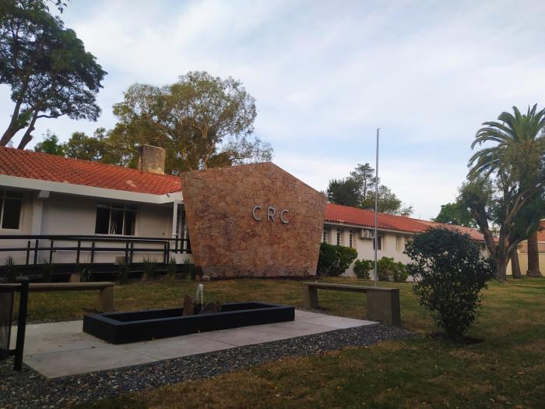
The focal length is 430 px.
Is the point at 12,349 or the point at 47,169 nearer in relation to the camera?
the point at 12,349

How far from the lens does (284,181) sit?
18.5m

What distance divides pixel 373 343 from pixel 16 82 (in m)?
27.3

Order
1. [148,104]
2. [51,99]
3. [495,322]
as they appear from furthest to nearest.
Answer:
[148,104]
[51,99]
[495,322]

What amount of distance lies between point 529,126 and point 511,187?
396cm

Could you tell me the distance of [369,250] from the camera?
25.9m

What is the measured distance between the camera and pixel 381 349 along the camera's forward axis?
21.1 ft

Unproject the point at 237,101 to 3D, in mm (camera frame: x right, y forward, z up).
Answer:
(-2806, 34969, 8324)

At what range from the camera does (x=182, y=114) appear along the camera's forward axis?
3384 cm

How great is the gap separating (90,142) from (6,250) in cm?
2358

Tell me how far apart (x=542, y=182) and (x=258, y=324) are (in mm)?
23726

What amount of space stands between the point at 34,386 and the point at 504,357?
6046 mm

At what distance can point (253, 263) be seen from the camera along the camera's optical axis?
16875mm

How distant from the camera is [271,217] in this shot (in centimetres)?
1762

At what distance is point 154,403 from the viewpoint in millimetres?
4012

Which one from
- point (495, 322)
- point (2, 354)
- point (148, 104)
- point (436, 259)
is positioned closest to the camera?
point (2, 354)

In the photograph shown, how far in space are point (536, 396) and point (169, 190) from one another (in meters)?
15.7

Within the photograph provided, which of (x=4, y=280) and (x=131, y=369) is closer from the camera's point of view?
(x=131, y=369)

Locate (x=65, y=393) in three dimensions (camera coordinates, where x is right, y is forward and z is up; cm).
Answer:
(-201, 419, -183)

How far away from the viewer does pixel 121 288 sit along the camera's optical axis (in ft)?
40.5

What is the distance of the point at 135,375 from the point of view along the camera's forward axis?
475 cm

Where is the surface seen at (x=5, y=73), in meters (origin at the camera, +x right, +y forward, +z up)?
(-15.70, 25.42, 7.70)

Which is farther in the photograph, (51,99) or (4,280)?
(51,99)
